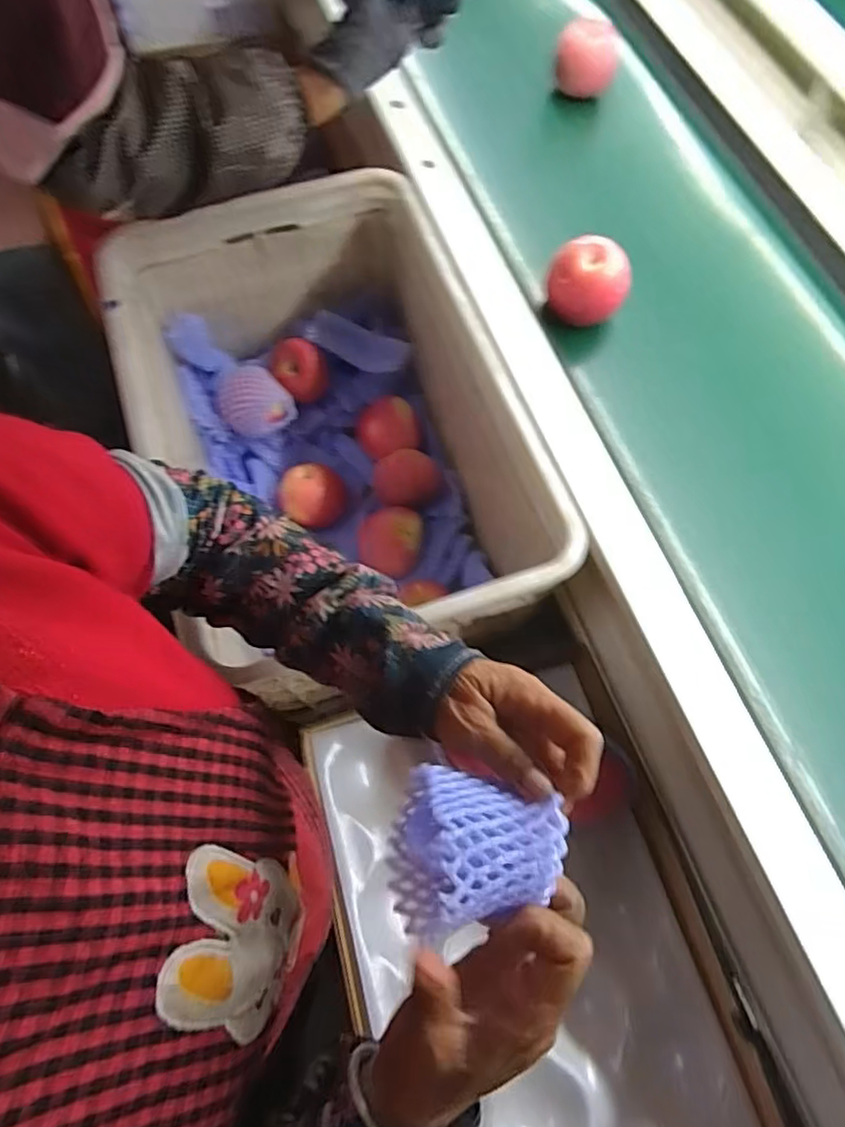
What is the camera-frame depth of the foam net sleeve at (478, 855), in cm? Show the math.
Edge pixels: (440, 764), (440, 949)
Actual span across the line of sight ≈ 8.4 cm
Span in the image = 949 - 764 = 185 px
Focal length ≈ 590 px
Distance = focal length · actual span / span in the image = 590 · 8.4 / 185 = 26.8 cm
